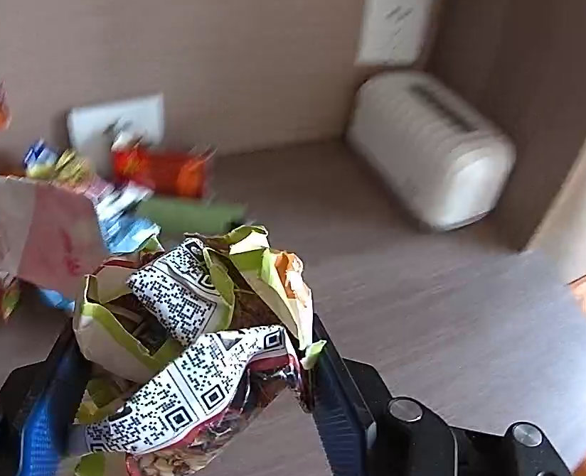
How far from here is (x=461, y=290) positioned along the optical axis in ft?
1.28

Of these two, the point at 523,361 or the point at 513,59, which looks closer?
the point at 523,361

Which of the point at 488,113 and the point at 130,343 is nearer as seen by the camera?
the point at 130,343

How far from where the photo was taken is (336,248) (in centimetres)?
39.9

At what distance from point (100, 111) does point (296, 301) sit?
329mm

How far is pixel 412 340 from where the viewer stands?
0.34m

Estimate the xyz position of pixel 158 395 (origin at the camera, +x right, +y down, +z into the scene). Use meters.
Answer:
(-0.027, 0.033, 0.085)

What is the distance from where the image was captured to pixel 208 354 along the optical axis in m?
0.09

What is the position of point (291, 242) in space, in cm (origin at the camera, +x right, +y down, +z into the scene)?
(-0.1, 0.4, 39.4)

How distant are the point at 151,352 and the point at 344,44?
0.41 metres

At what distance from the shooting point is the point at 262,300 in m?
0.11

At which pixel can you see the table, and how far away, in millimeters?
(444, 324), 359 millimeters

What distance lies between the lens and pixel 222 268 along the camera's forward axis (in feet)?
0.35

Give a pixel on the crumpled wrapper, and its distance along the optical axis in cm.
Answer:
[195, 359], 8.9 cm

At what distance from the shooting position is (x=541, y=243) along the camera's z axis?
43.8 centimetres

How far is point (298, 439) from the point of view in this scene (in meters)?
0.27

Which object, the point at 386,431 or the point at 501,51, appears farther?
the point at 501,51

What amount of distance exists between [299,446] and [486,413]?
0.15m

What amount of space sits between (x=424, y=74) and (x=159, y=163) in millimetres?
329
